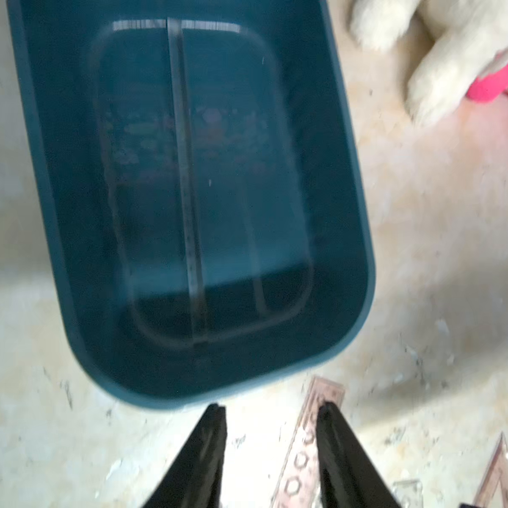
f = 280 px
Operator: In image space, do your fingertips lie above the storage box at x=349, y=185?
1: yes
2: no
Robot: 2
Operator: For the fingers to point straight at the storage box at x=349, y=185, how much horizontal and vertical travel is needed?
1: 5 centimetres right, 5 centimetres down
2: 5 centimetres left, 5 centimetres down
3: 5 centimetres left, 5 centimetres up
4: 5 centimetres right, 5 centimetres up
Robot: 4
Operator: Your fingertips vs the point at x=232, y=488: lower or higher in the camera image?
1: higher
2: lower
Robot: 1
